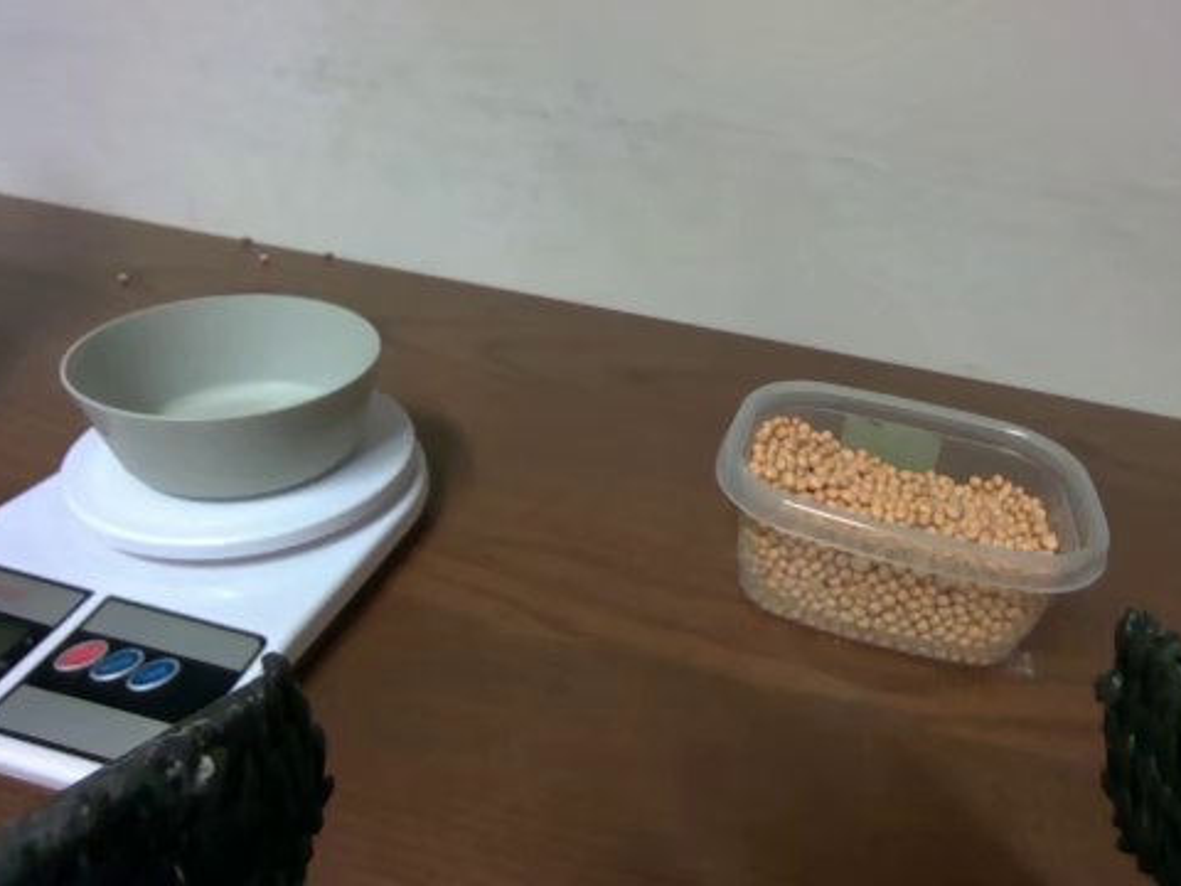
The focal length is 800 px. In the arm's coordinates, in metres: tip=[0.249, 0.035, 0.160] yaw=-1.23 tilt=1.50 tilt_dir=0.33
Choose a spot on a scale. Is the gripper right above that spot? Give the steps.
Scale: pixel (102, 604)
Spot straight below the gripper: below the picture
Gap right in the picture ~ -0.202 m
Gap up in the picture ~ 0.159 m
Picture right, in the arm's axes = (cos(yaw), sin(yaw)) = (cos(-1.23), sin(-1.23)) = (0.334, -0.942)
Picture up, in the arm's axes = (-sin(yaw), cos(yaw)) = (0.942, 0.334)
Move = gap right * picture right + gap up * picture up = -0.202 * (0.334, -0.942) + 0.159 * (0.942, 0.334) = (0.082, 0.243) m
Target = tip + move = (0.249, 0.035) + (0.082, 0.243) = (0.331, 0.278) m
Length of the move = sqrt(0.082**2 + 0.243**2) = 0.256 m
Lined up (within 0.02 m)? 0.256 >= 0.02, so no
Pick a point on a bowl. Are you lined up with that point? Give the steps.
Bowl: pixel (217, 382)
Spot straight below the gripper: below the picture
Gap right in the picture ~ -0.216 m
Gap up in the picture ~ 0.279 m
Picture right, in the arm's axes = (cos(yaw), sin(yaw)) = (cos(-1.23), sin(-1.23)) = (0.334, -0.942)
Picture up, in the arm's axes = (-sin(yaw), cos(yaw)) = (0.942, 0.334)
Move = gap right * picture right + gap up * picture up = -0.216 * (0.334, -0.942) + 0.279 * (0.942, 0.334) = (0.191, 0.297) m
Target = tip + move = (0.249, 0.035) + (0.191, 0.297) = (0.440, 0.332) m
Length of the move = sqrt(0.191**2 + 0.297**2) = 0.353 m
Lined up (within 0.02 m)? 0.353 >= 0.02, so no
